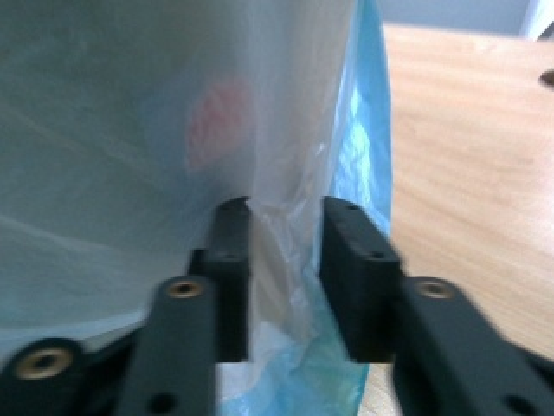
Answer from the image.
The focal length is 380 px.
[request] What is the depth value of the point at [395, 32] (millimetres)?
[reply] about 436 millimetres
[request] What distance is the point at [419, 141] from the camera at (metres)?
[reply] about 0.268 metres
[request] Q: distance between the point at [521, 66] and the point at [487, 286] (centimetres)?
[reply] about 25.8 centimetres
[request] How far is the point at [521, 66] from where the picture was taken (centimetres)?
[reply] about 34.1 centimetres
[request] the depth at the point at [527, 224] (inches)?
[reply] about 8.0 inches
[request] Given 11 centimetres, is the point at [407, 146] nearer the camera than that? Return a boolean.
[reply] false
